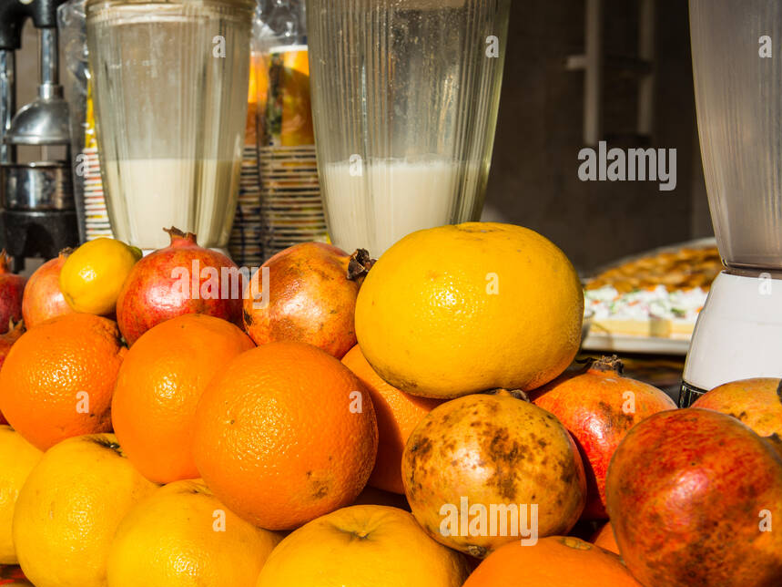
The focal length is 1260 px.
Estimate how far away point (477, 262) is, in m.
0.610
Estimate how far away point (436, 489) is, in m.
0.574
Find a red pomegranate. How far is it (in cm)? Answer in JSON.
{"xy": [599, 417], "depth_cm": 61.3}
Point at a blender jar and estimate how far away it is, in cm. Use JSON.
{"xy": [405, 80], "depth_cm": 77.8}
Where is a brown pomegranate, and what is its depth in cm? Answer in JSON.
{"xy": [492, 471], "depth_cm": 56.2}
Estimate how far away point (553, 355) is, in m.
0.619
